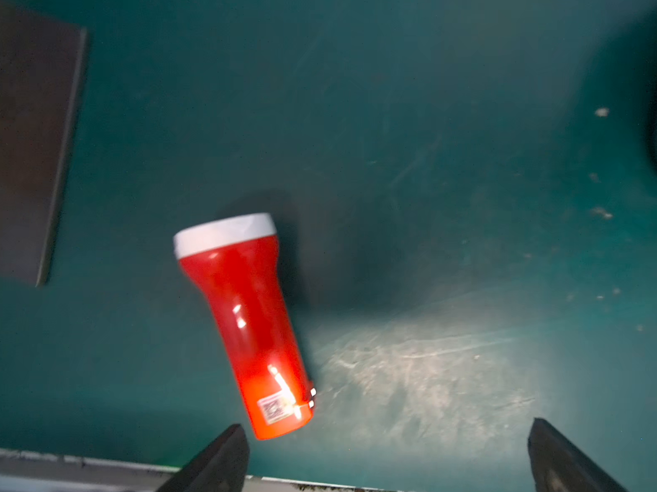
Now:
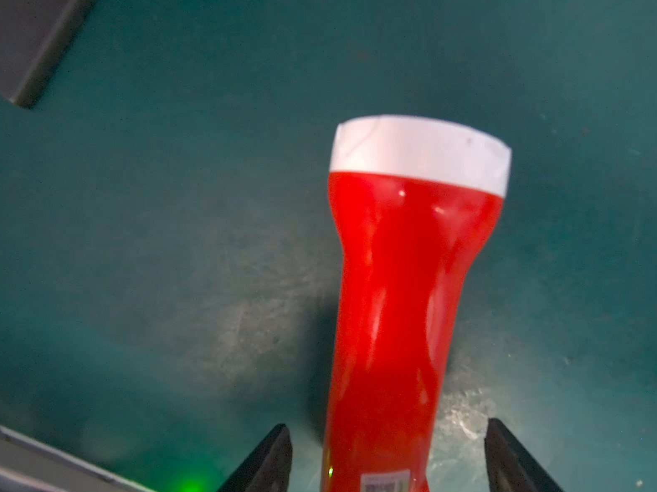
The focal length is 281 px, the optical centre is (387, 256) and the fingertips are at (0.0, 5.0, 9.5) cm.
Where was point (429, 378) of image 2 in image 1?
[274, 329]
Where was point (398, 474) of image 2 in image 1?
[278, 394]
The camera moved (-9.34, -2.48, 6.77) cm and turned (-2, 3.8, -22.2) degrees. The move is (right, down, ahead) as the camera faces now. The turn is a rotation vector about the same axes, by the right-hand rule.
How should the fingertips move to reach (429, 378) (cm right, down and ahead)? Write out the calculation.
Match in image 1: (274, 329)
Lens distortion: small
Corrected for the turn = (274, 329) rotated by (2, -3.8, 22.2) degrees = (235, 268)
Shift in x = 235 - 429 = -194 px
Pixels from centre = 235 - 387 = -152 px
Depth = (focal length · move right - pixels from centre · move ahead) / shift = (281 · (-9.34) - (-152) · 6.77) / (-194) = (-2624.54 - (-1029.04)) / (-194) = -1595.5 / (-194) = 8.2 cm
Right of the camera ≈ 1.2 cm
Down from the camera ≈ 3.3 cm
From the fingertips = (right, down, depth) - fingertips = (1.2, 3.3, 8.2) - (0.0, 5.0, 9.5) = (1.2, -1.7, -1.3) cm
Would the fingertips close on that exact spot? no
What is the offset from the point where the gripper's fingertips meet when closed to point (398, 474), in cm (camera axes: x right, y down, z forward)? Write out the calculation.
Match in image 1: (278, 394)
Lens distortion: small
Corrected for the turn = (278, 394) rotated by (2, -3.8, 22.2) degrees = (214, 331)
Shift in x = 214 - 398 = -184 px
Pixels from centre = 214 - 387 = -173 px
Depth = (focal length · move right - pixels from centre · move ahead) / shift = (281 · (-9.34) - (-173) · 6.77) / (-184) = (-2624.54 - (-1171.21)) / (-184) = -1453.33 / (-184) = 7.9 cm
Right of the camera ≈ 0.3 cm
Down from the camera ≈ 5.7 cm
From the fingertips = (right, down, depth) - fingertips = (0.3, 5.7, 7.9) - (0.0, 5.0, 9.5) = (0.3, 0.7, -1.6) cm
Would the fingertips close on that exact spot? yes
